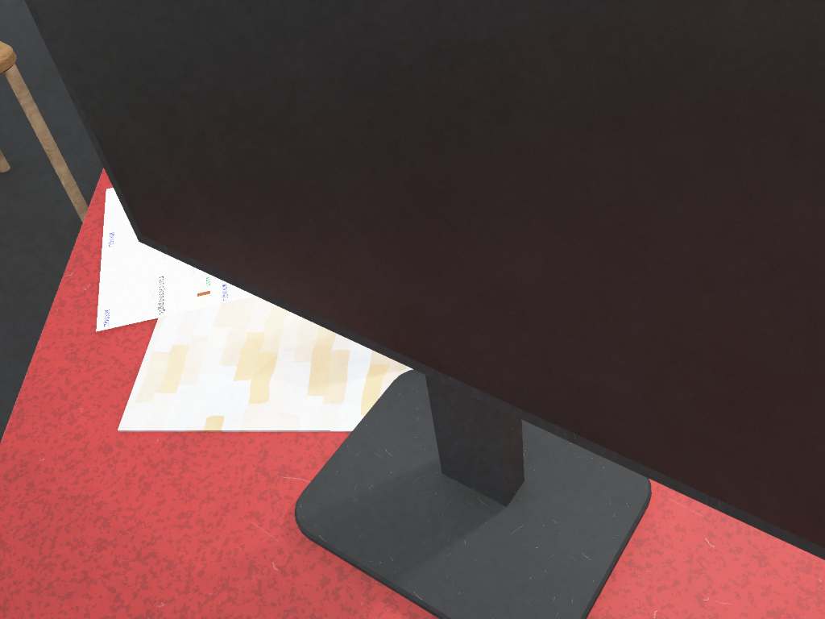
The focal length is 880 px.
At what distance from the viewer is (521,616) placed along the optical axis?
1.876 feet

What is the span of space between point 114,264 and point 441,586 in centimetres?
47.3

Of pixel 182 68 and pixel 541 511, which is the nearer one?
pixel 182 68

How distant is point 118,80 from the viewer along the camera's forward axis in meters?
0.516

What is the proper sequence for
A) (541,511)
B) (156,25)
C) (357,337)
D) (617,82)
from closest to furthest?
(617,82), (156,25), (357,337), (541,511)

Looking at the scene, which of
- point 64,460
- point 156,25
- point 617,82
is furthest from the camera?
point 64,460

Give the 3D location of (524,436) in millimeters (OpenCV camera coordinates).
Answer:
(84, 95, 664)

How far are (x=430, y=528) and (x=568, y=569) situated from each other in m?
0.099

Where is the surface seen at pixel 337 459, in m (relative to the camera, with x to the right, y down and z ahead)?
(-0.056, 0.114, 0.669)

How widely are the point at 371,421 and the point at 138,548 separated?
0.643ft

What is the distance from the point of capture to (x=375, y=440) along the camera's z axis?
26.65 inches

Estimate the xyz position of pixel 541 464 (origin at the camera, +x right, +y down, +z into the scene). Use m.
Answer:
(0.094, 0.113, 0.646)

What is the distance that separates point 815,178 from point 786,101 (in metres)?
0.030

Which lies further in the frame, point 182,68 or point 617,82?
point 182,68

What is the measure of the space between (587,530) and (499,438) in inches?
4.12

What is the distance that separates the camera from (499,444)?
1.869ft

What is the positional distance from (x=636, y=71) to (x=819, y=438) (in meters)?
0.183

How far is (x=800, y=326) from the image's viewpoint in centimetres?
34.3

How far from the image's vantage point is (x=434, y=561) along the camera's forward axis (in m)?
0.604

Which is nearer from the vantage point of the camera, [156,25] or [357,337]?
[156,25]

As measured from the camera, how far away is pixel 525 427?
0.669m

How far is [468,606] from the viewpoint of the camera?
0.580 m

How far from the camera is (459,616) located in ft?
1.890
